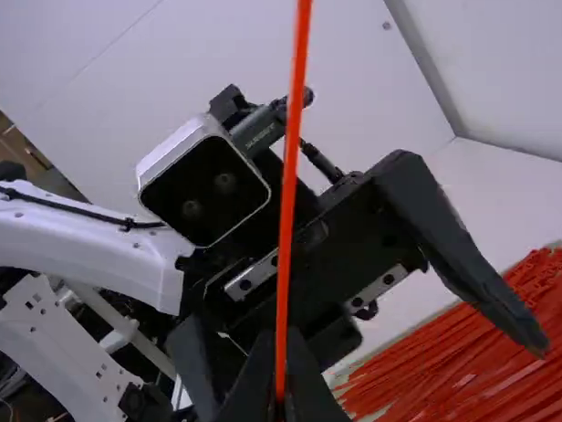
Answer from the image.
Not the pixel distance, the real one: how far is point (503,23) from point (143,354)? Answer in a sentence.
Going straight from point (503,23) to point (143,354) covers 1253 mm.
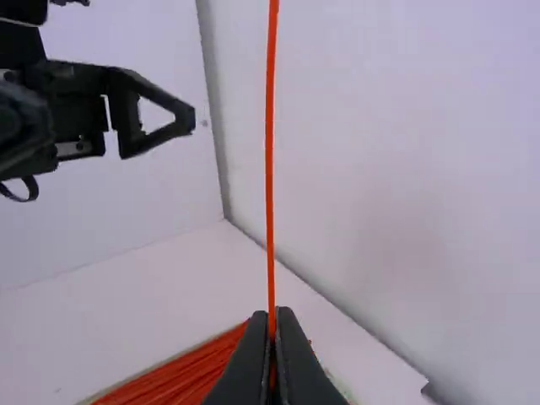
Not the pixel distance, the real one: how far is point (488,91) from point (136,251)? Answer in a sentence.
Going straight from point (488,91) to point (136,251) covers 841 mm.
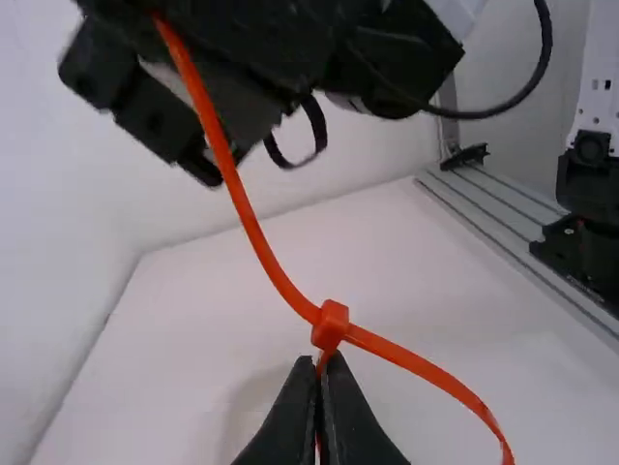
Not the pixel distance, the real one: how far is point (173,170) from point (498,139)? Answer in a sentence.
Going straight from point (173,170) to point (498,139) covers 727 mm.
